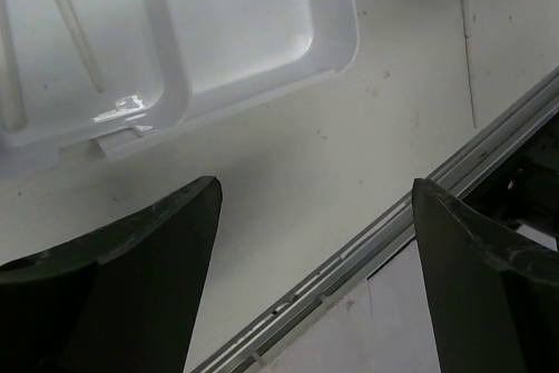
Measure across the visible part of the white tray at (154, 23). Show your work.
True size ≈ 15.4 cm
Edges: (10, 23), (355, 23)
Size in pixels = 355 - 10 = 345 px
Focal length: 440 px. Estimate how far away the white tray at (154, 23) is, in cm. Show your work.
Depth = focal length · true size / size in pixels = 440 · 15.4 / 345 = 19.6 cm
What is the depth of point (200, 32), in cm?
22.3
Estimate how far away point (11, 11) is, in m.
0.174
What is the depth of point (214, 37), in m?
0.228
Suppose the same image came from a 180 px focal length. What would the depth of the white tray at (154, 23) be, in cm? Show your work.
Depth = focal length · true size / size in pixels = 180 · 15.4 / 345 = 8.0 cm
